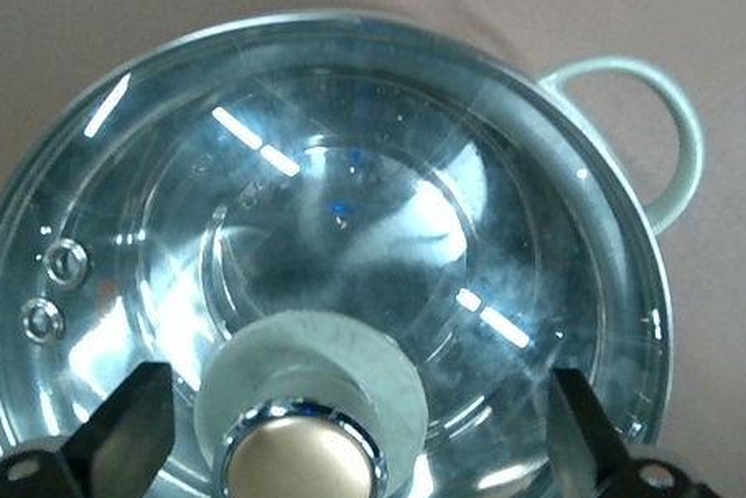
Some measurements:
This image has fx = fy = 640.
Operator: From the tips of the fingers, how far is it to the copper-toned knob @ (300,479) in millimetres? Leave out the unit.
Robot: 25
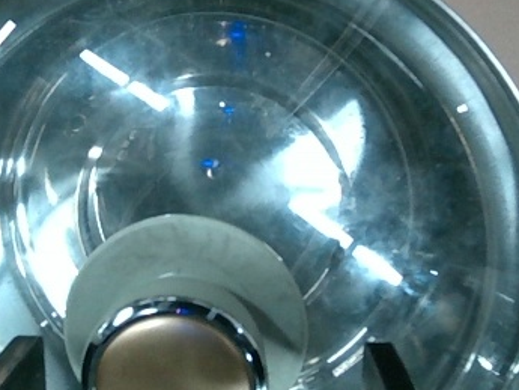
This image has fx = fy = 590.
Operator: From the tips of the fingers, how far is it to the copper-toned knob @ (173,372) in millimetres? Leave out the unit.
Robot: 28
